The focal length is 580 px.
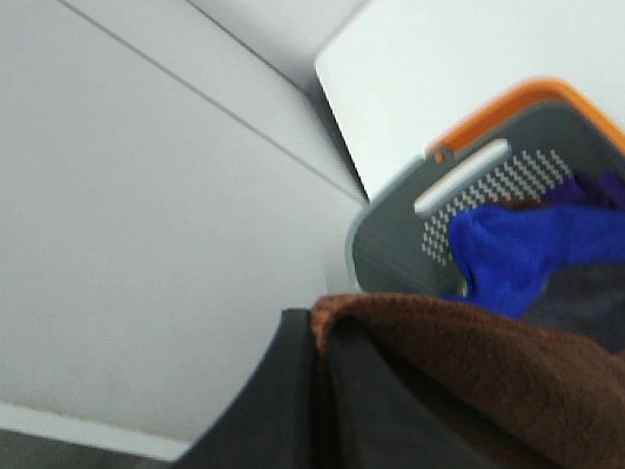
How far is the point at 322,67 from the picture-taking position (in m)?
1.11

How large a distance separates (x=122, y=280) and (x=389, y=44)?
2.376 feet

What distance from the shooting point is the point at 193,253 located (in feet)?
1.70

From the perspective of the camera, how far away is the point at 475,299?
0.64m

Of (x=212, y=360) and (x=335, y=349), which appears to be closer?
(x=335, y=349)

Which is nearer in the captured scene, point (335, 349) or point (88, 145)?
point (335, 349)

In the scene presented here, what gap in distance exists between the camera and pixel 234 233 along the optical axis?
59.5 cm

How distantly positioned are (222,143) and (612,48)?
48.7cm

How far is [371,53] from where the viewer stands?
1018mm

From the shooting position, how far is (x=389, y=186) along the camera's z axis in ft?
2.06

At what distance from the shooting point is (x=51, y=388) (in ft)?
1.07

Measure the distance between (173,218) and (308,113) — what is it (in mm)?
616

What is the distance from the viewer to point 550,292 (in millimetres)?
559

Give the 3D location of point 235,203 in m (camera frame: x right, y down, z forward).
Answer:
(-0.086, -0.034, 0.642)

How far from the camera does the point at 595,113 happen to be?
20.93 inches

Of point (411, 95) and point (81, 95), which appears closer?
point (81, 95)

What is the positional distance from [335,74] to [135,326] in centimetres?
78.1

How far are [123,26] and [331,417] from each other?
2.476ft

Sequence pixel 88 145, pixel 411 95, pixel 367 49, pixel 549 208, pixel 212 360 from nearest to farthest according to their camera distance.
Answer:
pixel 212 360 < pixel 88 145 < pixel 549 208 < pixel 411 95 < pixel 367 49

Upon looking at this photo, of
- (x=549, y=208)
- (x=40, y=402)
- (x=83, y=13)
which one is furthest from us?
(x=83, y=13)

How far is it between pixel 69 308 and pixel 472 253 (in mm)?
420

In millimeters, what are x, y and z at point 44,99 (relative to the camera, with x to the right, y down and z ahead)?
(-239, -121, 514)

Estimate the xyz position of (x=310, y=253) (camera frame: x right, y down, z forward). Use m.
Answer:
(-0.002, 0.022, 0.695)
